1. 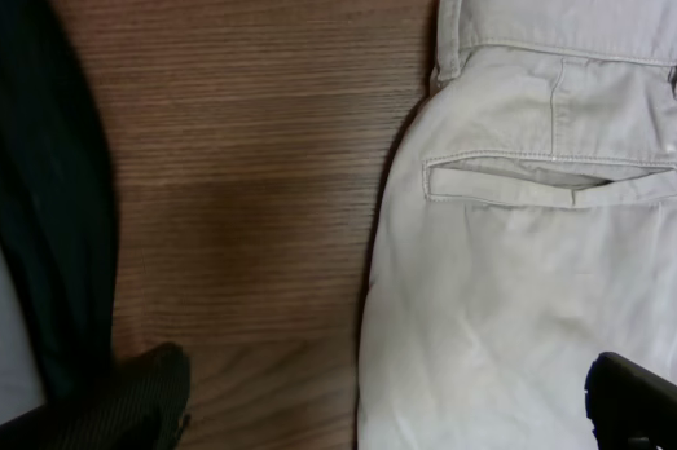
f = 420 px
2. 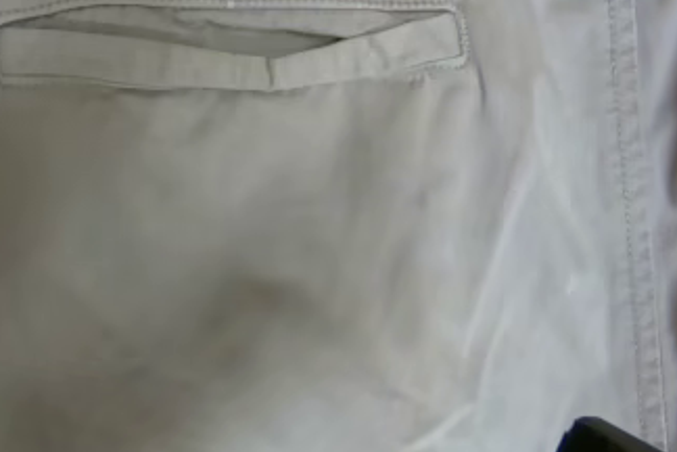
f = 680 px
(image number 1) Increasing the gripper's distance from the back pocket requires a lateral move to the left.
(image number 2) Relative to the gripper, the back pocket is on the left.
